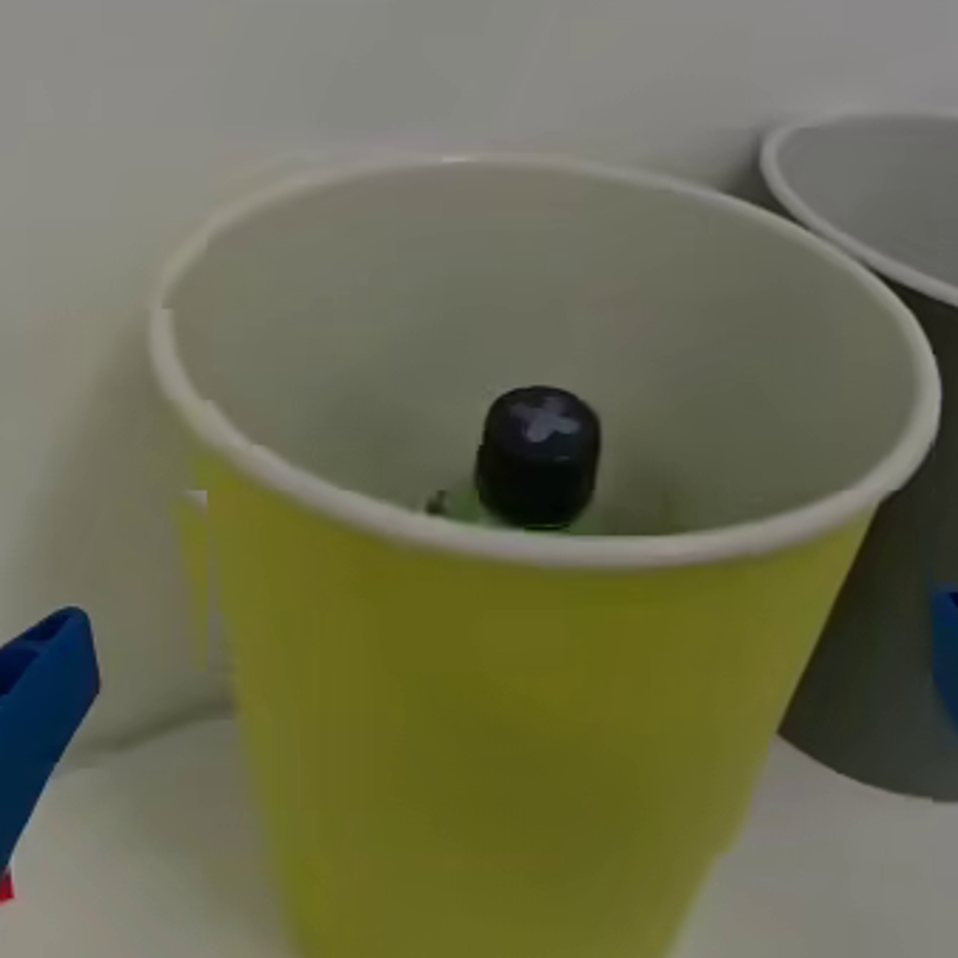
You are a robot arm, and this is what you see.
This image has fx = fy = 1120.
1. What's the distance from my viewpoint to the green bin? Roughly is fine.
0.27 metres
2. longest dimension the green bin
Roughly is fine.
0.25 metres
